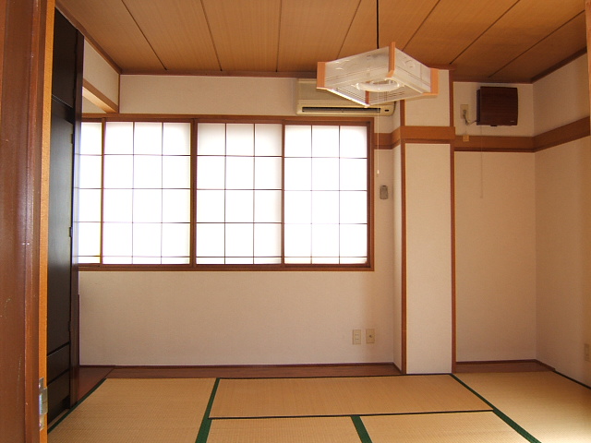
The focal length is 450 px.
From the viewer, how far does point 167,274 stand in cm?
435

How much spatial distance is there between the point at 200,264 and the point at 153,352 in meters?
0.94

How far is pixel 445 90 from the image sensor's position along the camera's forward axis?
420 centimetres

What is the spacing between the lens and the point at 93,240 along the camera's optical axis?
443 cm

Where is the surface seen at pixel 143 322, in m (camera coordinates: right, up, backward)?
(-1.45, -0.97, -4.34)

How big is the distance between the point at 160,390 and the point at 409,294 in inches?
90.5

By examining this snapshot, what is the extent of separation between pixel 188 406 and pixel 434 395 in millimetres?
1892

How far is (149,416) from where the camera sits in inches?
124

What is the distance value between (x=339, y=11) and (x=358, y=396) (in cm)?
287

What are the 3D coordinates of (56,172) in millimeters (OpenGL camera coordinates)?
(-1562, 323, -2963)

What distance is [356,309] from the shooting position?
4441 mm

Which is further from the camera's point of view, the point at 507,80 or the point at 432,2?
the point at 507,80

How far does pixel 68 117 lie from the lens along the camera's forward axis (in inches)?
125

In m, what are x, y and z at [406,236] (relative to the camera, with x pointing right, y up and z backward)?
(1.02, -0.14, -4.16)

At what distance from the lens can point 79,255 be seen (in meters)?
4.45

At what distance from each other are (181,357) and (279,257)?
52.9 inches

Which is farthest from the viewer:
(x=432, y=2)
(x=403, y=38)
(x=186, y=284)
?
(x=186, y=284)

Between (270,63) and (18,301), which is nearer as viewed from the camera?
(18,301)

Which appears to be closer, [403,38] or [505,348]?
[403,38]

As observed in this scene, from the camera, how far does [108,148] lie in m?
4.44

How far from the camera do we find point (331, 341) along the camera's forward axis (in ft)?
14.5

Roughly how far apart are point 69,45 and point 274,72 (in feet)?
6.18

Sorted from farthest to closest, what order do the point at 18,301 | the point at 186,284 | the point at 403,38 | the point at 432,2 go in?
the point at 186,284, the point at 403,38, the point at 432,2, the point at 18,301
